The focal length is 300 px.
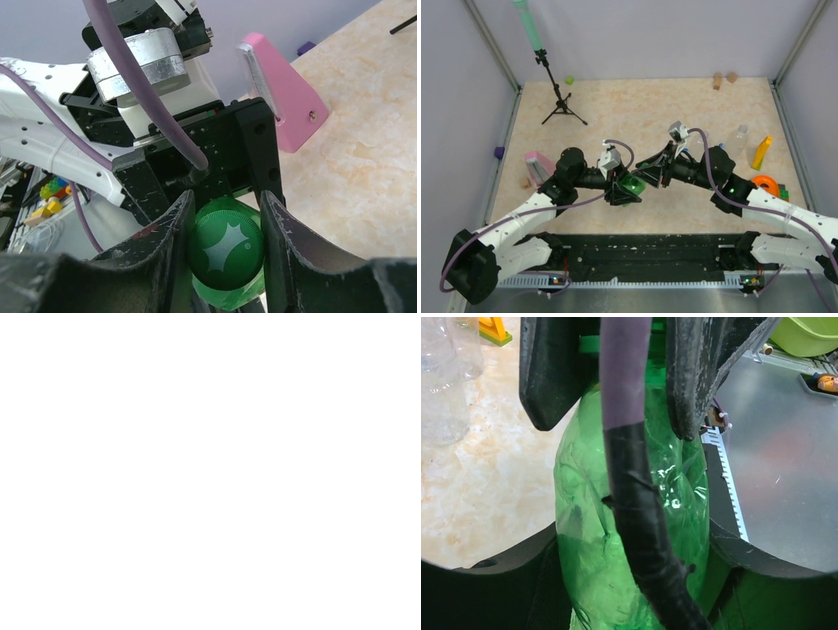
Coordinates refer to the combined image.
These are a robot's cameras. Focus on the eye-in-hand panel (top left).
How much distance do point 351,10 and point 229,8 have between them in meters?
0.32

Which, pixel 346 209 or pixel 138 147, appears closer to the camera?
pixel 138 147

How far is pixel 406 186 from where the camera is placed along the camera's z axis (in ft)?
1.21

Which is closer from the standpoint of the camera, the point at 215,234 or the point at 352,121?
the point at 215,234

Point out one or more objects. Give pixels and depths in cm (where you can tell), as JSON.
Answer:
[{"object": "dark green cap", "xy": [228, 248]}, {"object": "pink block", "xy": [283, 93], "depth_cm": 46.3}]

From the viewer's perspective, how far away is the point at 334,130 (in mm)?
494

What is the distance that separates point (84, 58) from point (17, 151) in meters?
0.30

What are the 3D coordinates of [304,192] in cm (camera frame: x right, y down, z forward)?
(15.4, 5.7, 45.4)

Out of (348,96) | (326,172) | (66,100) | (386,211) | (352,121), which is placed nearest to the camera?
(66,100)

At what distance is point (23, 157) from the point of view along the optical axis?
42.4 cm

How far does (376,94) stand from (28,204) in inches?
40.01

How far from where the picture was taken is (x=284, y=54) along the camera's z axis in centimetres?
73.3

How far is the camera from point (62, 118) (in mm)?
306

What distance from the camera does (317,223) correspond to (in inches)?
16.25

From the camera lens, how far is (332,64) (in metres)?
0.60

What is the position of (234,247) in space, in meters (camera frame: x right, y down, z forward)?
(0.008, 0.028, 0.089)

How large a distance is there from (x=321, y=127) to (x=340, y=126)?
3.4 centimetres

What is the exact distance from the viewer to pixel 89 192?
2.615 feet
